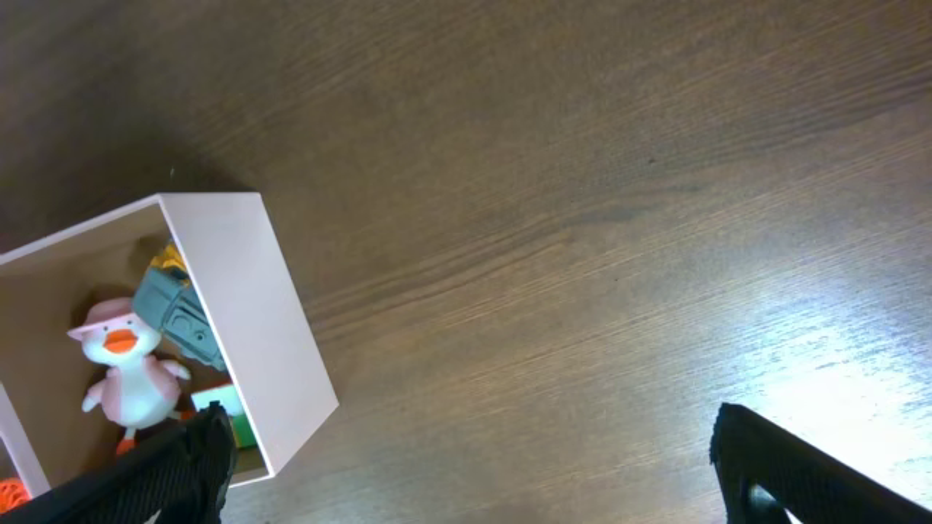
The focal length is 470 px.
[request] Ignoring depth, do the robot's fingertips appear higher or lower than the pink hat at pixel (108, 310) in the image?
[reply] lower
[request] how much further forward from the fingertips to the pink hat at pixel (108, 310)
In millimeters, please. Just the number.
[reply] 241
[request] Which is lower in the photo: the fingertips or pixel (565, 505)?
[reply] pixel (565, 505)
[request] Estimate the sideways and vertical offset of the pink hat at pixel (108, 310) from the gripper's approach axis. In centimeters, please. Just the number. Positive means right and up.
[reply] [-28, -12]
